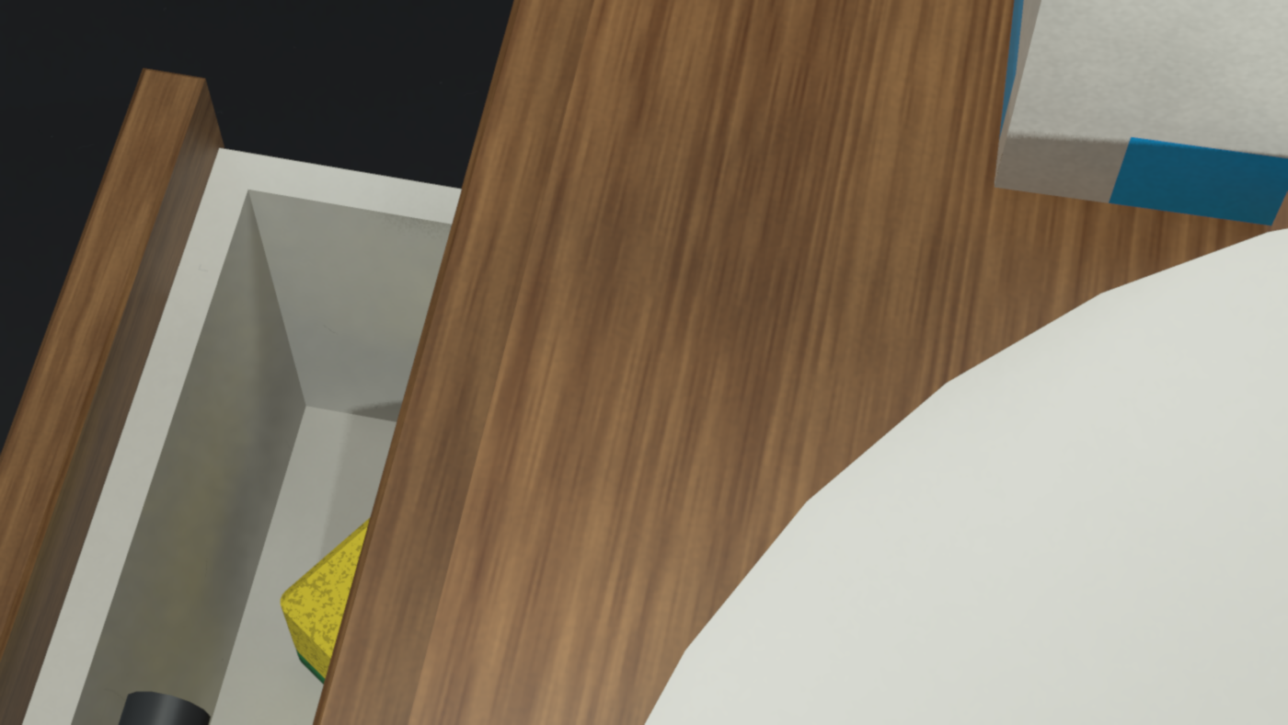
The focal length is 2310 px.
Prompt: Can you tell if pixel (92, 227) is closer to the camera than pixel (980, 104)? Answer yes or no.
Response: No.

Prompt: If you measured straight from pixel (92, 227) to pixel (75, 636) with a ruler, what would you get?
Response: Close to 0.072 meters.

Prompt: From where this photo was taken, how far away is pixel (750, 174)?
Response: Looks like 0.249 meters.

Prompt: Please tell me the depth of pixel (312, 449) as seen from the camera.
Response: 0.513 meters.

